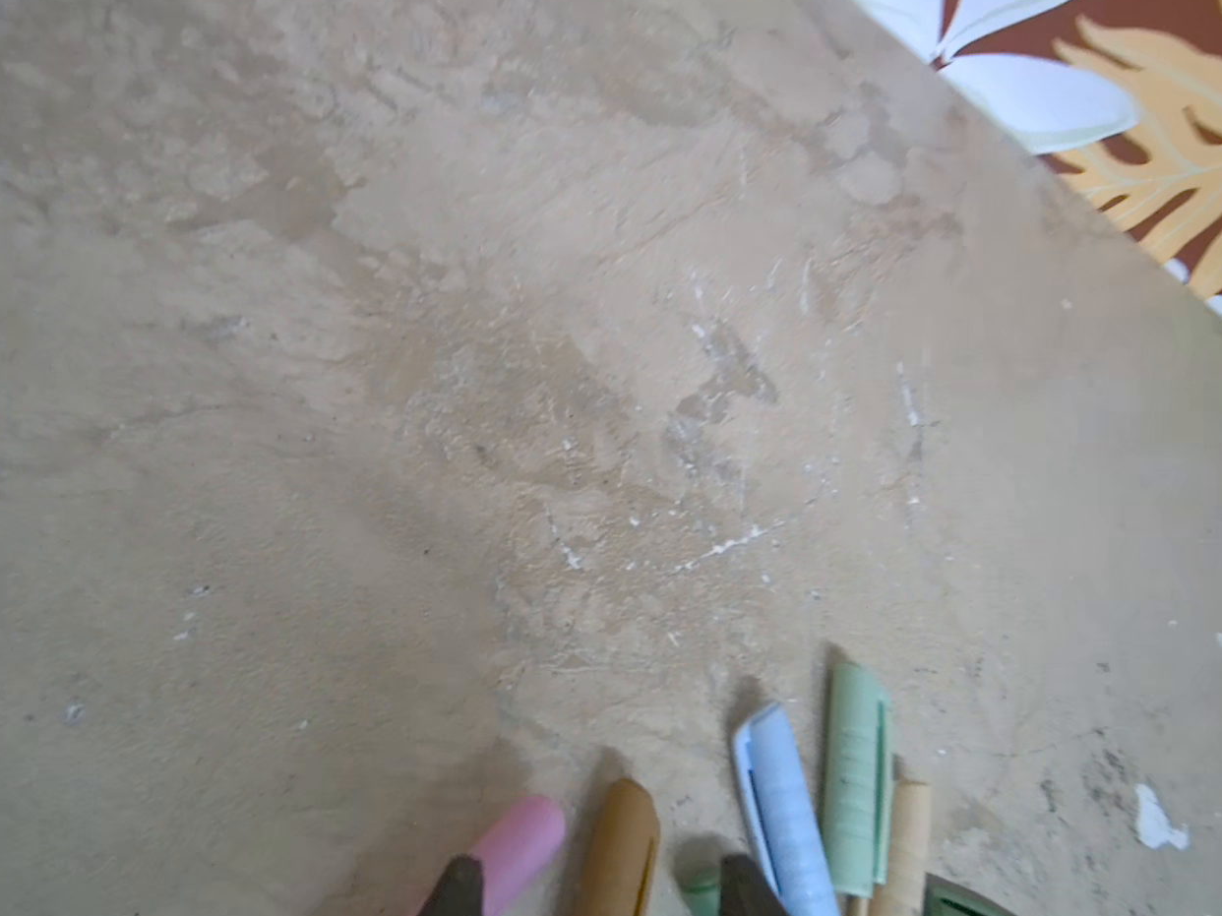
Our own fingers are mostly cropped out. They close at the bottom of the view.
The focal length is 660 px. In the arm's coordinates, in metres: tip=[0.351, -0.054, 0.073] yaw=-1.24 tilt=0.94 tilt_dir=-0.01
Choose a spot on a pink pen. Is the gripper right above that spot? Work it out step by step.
Pink pen: pixel (517, 846)
Spot straight below the gripper: (494, 880)
Offset right in the image ≈ 0.005 m
Offset up in the image ≈ 0.006 m
Image right, in the arm's axes = (cos(yaw), sin(yaw)) = (cos(-1.24), sin(-1.24)) = (0.325, -0.946)
Image up, in the arm's axes = (-sin(yaw), cos(yaw)) = (0.946, 0.325)
Move = offset right * image right + offset up * image up = 0.005 * (0.325, -0.946) + 0.006 * (0.946, 0.325) = (0.007, -0.003) m
New position = tip + move = (0.351, -0.054) + (0.007, -0.003) = (0.358, -0.057) m
Length of the move = sqrt(0.007^2 + (-0.003)^2) = 0.008 m
Lined up (within 0.02 m)? 0.008 < 0.02, so yes
